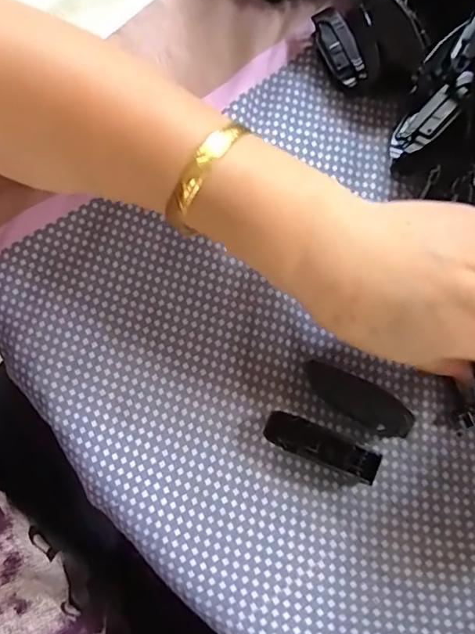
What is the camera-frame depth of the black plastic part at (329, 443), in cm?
23.8
